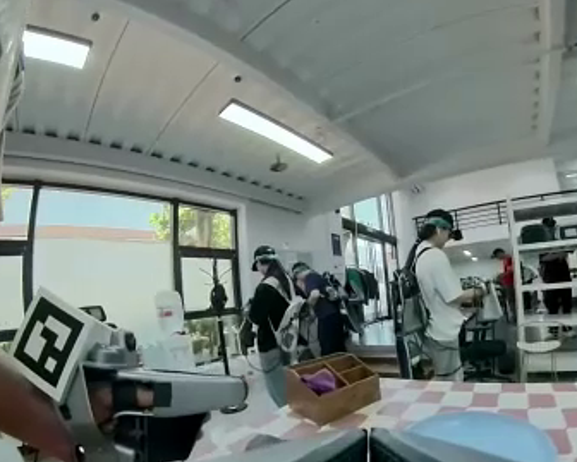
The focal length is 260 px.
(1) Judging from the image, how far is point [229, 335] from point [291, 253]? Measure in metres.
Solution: A straight line from point [229, 335] to point [291, 253] would be 1.46 m long.
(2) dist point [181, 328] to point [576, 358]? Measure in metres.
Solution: The estimated distance from point [576, 358] to point [181, 328] is 4.30 m.
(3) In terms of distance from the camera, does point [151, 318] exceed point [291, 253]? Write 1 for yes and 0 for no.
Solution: 0
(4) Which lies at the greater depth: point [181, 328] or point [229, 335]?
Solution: For point [181, 328] versus point [229, 335], the deeper object is point [229, 335].
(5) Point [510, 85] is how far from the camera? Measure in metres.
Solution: From the lens, point [510, 85] is about 1.79 m away.
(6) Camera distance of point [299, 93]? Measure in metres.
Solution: Point [299, 93] lies at roughly 2.19 m from the camera.
